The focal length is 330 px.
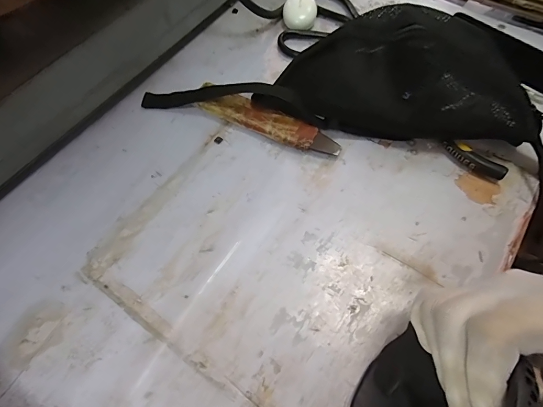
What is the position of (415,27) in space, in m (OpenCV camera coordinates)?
(0.145, -0.177, 0.327)

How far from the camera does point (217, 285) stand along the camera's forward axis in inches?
12.24

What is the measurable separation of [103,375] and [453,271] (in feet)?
1.082

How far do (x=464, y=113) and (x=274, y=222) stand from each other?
0.760ft

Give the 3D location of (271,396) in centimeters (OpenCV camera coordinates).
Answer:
(0.0, 16.0, 27.0)

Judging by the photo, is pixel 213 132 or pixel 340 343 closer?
pixel 340 343

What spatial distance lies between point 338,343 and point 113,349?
0.198 metres

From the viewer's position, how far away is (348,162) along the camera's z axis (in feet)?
1.210

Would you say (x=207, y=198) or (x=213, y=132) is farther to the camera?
(x=213, y=132)

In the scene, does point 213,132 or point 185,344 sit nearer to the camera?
point 185,344

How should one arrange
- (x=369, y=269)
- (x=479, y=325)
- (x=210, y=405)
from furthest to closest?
(x=369, y=269) > (x=210, y=405) > (x=479, y=325)

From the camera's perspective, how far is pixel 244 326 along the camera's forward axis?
296 mm

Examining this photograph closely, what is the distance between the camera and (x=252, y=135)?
38.7 centimetres

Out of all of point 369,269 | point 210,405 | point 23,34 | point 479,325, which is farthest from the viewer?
point 23,34

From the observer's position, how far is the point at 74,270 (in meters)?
0.320

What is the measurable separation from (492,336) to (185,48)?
1.533 feet

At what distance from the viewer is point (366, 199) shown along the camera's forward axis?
34.7 centimetres

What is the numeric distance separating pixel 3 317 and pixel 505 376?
388 mm

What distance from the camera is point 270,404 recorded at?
0.268 metres

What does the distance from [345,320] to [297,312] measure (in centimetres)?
4.4

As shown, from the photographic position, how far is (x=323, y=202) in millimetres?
346

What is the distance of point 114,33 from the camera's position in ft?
1.200

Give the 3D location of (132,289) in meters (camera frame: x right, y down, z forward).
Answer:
(-0.132, 0.082, 0.311)
